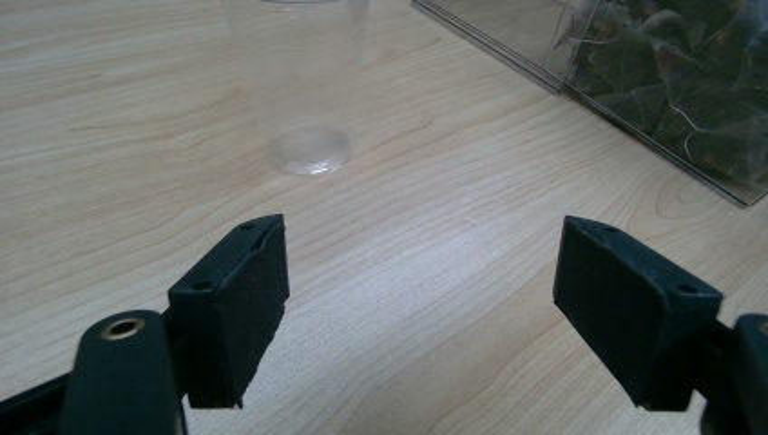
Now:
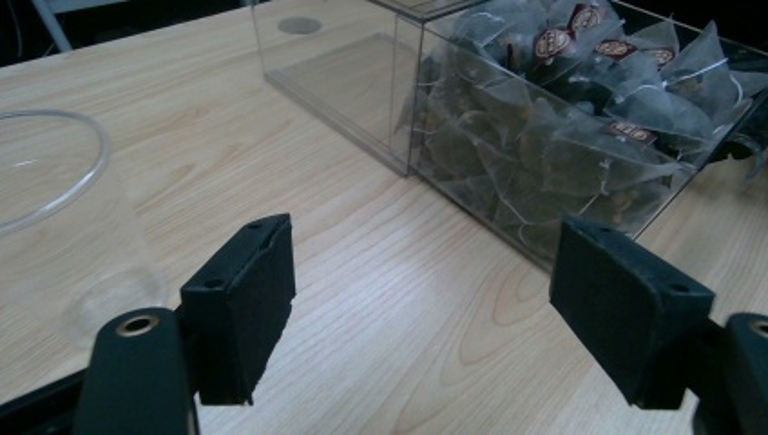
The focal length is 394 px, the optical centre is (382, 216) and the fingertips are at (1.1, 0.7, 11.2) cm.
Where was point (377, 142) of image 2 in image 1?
[529, 62]
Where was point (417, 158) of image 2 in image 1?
[573, 76]
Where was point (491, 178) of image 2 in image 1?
[665, 85]
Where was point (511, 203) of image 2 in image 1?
[684, 110]
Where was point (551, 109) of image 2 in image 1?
out of view
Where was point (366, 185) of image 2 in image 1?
[516, 97]
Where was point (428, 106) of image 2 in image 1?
[607, 13]
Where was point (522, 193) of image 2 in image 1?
[702, 96]
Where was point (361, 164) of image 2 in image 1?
[509, 79]
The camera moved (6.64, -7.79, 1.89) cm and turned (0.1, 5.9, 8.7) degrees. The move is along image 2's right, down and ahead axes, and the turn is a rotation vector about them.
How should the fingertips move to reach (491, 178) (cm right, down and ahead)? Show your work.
Same point in image 1: (665, 85)
Lens distortion: small
Corrected for the turn = (665, 85) rotated by (-0.1, -5.9, -8.7) degrees = (587, 58)
Shift in y = 58 - 178 = -120 px
Pixels from centre = 58 - 216 = -158 px
Depth = (focal length · move down - pixels from centre · move ahead) / shift = (394 · (-7.79) - (-158) · 1.89) / (-120) = (-3069.26 - (-298.62)) / (-120) = -2770.64 / (-120) = 23.1 cm
Right of the camera = (x - centre x) · depth / focal length = (491 - 382) · 23.1 / 394 = 6.4 cm
Down from the camera = (y - centre y) · depth / focal length = (178 - 216) · 23.1 / 394 = -2.2 cm
Offset = (right, down, depth) - fingertips = (6.4, -2.2, 23.1) - (1.1, 0.7, 11.2) = (5.3, -2.9, 11.9) cm
Between the fingers? no
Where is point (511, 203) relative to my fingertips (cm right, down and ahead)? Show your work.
Same point in image 1: (684, 110)
Lens distortion: small
Corrected for the turn = (684, 110) rotated by (-0.1, -5.9, -8.7) degrees = (607, 79)
Shift in y = 79 - 203 = -124 px
Pixels from centre = 79 - 216 = -137 px
Depth = (focal length · move down - pixels from centre · move ahead) / shift = (394 · (-7.79) - (-137) · 1.89) / (-124) = (-3069.26 - (-258.93)) / (-124) = -2810.33 / (-124) = 22.7 cm
Right of the camera = (x - centre x) · depth / focal length = (511 - 382) · 22.7 / 394 = 7.4 cm
Down from the camera = (y - centre y) · depth / focal length = (203 - 216) · 22.7 / 394 = -0.7 cm
Offset = (right, down, depth) - fingertips = (7.4, -0.7, 22.7) - (1.1, 0.7, 11.2) = (6.3, -1.4, 11.5) cm
Between the fingers? no
